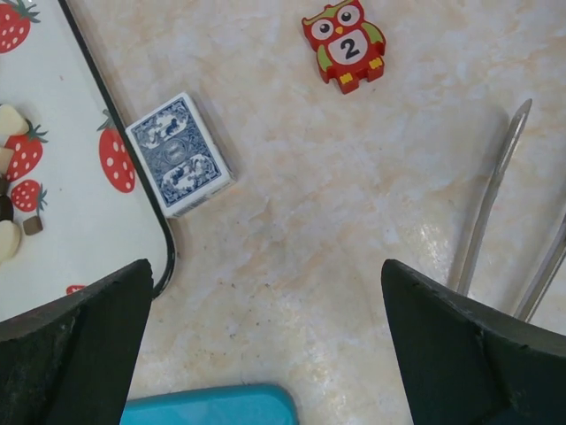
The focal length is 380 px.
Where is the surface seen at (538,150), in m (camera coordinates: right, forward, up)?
(0.190, 0.286, 0.047)

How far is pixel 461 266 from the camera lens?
0.288 meters

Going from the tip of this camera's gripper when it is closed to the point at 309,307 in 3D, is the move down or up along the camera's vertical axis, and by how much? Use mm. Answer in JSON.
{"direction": "down", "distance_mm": 55}

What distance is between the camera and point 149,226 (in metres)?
0.337

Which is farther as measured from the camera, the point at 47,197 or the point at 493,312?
the point at 47,197

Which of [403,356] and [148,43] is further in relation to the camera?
[148,43]

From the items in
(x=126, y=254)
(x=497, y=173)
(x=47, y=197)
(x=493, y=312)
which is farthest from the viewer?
(x=47, y=197)

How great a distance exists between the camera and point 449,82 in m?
0.304

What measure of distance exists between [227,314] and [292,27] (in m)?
0.254

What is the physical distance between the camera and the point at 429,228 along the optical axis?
29.5cm

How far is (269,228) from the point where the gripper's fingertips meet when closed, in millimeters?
171

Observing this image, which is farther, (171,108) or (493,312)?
(171,108)

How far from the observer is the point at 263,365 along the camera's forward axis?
30.8cm

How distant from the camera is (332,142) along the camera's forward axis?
31.7 cm

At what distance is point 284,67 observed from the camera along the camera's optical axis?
13.09 inches

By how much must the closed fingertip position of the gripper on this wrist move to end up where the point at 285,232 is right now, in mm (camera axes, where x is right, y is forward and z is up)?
(8, 168, 5)

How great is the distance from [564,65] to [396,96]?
0.405 feet

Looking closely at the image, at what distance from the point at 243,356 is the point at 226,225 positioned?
109mm

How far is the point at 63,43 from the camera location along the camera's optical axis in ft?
1.234

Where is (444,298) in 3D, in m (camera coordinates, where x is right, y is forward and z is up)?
(0.043, 0.103, -0.023)

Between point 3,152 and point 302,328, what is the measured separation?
0.332 meters

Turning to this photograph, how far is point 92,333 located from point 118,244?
10.39 inches

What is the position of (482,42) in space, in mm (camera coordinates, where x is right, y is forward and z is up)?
(157, 303, 134)

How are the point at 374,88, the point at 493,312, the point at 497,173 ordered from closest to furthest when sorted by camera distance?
1. the point at 493,312
2. the point at 497,173
3. the point at 374,88

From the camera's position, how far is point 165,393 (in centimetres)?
32.1

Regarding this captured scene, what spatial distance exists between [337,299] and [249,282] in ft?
0.240

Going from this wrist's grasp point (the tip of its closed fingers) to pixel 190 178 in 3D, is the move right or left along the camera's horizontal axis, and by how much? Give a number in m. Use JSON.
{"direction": "left", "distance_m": 0.071}
